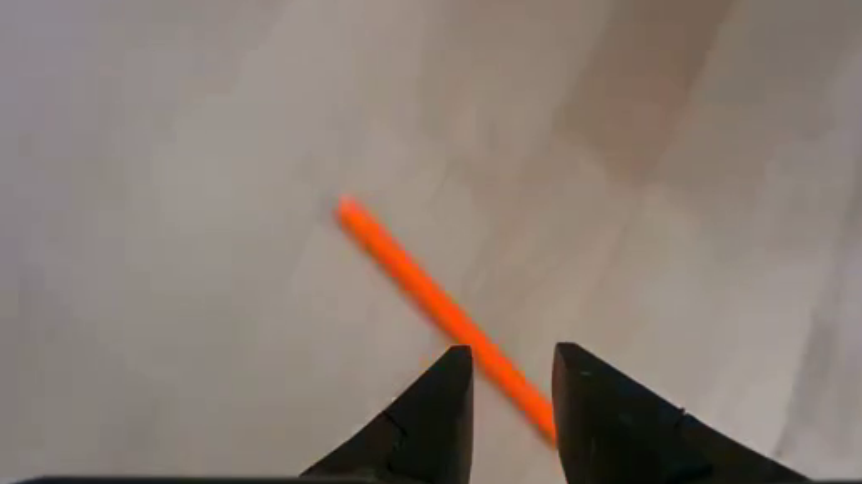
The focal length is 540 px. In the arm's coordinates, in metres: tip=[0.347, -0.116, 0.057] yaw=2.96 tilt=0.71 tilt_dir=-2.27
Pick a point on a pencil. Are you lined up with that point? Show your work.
Pencil: at (431, 304)
Where the gripper would land if it went straight down: (403, 386)
Gap right in the image: about 0.008 m
Gap up in the image: about 0.027 m
Image right, in the arm's axes = (cos(yaw), sin(yaw)) = (cos(2.96), sin(2.96)) = (-0.984, 0.181)
Image up, in the arm's axes = (-sin(yaw), cos(yaw)) = (-0.181, -0.984)
Move = gap right * image right + gap up * image up = 0.008 * (-0.984, 0.181) + 0.027 * (-0.181, -0.984) = (-0.013, -0.025) m
Target = tip + move = (0.347, -0.116) + (-0.013, -0.025) = (0.334, -0.141) m
Length of the move = sqrt((-0.013)^2 + (-0.025)^2) = 0.028 m
Lined up (within 0.02 m)? 0.028 >= 0.02, so no
